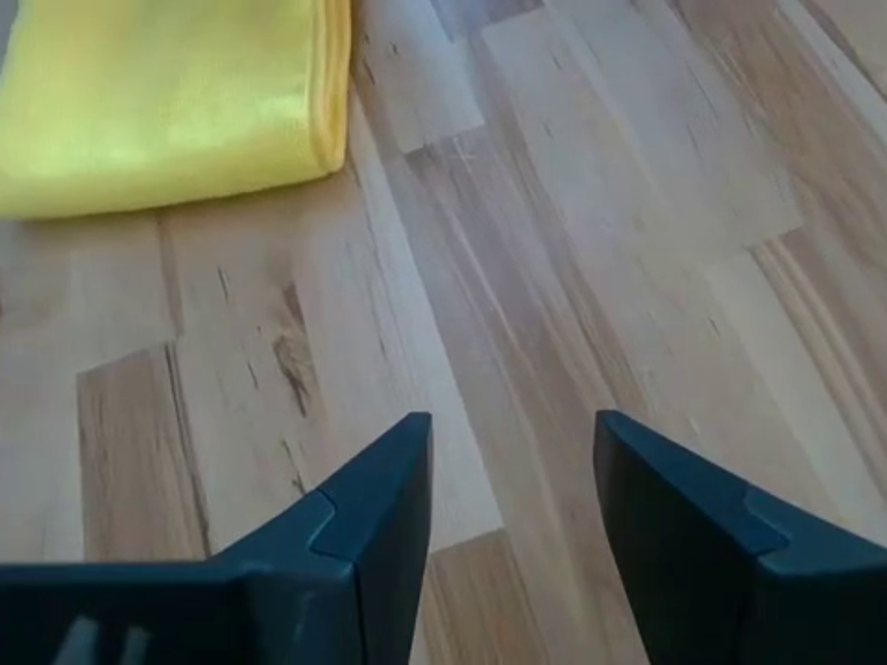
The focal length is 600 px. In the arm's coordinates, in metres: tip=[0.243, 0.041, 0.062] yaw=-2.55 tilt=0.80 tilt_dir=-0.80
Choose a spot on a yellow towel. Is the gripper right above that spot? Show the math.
Yellow towel: at (159, 100)
Where the gripper would land: (546, 502)
Gap right in the image: about -0.138 m
Gap up in the image: about 0.151 m
Image right, in the arm's axes = (cos(yaw), sin(yaw)) = (cos(-2.55), sin(-2.55)) = (-0.830, -0.558)
Image up, in the arm's axes = (-sin(yaw), cos(yaw)) = (0.558, -0.830)
Move = gap right * image right + gap up * image up = -0.138 * (-0.830, -0.558) + 0.151 * (0.558, -0.830) = (0.199, -0.048) m
Target = tip + move = (0.243, 0.041) + (0.199, -0.048) = (0.442, -0.007) m
Length of the move = sqrt(0.199^2 + (-0.048)^2) = 0.205 m
Lined up (within 0.02 m)? 0.205 >= 0.02, so no
